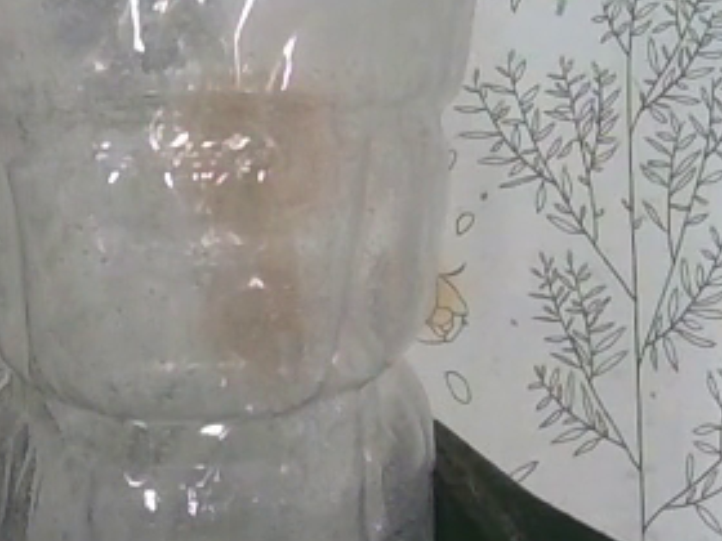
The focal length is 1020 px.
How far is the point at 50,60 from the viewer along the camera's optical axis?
0.084m

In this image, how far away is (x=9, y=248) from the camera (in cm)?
8.8

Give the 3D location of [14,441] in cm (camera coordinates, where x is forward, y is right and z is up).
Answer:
(9.6, -3.4, -1.7)

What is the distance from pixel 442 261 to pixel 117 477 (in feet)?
0.543

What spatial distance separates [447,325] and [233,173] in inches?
6.42

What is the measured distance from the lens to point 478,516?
10.5 centimetres

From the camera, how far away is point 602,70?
0.864ft

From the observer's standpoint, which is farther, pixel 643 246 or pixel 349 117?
pixel 643 246

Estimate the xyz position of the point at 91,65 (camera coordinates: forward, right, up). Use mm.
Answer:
(84, -23, 17)

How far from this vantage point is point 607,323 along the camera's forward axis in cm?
25.0

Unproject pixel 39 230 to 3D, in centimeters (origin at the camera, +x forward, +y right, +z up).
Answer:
(8.6, -2.8, 0.4)

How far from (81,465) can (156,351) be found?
0.014 meters

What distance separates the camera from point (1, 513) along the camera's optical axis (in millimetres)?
101

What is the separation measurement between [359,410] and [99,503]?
2.6 cm

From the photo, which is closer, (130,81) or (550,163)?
(130,81)

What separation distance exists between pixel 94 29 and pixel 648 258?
195 mm

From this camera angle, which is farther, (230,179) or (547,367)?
(547,367)

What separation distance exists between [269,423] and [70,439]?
0.018 meters

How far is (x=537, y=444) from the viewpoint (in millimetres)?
242

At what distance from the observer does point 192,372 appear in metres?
0.087

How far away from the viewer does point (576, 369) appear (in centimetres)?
24.7
